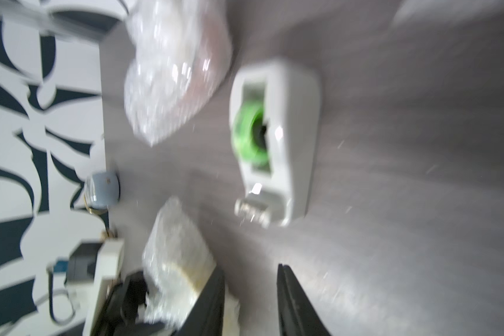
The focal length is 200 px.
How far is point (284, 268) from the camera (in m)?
0.088
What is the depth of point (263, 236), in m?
0.209
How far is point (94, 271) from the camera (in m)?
0.210
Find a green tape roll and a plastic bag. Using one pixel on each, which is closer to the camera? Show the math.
Green tape roll: pixel (248, 144), depth: about 14.1 cm
Plastic bag: pixel (176, 23), depth: about 16.5 cm
Depths: 14.1 < 16.5
Closer: green tape roll
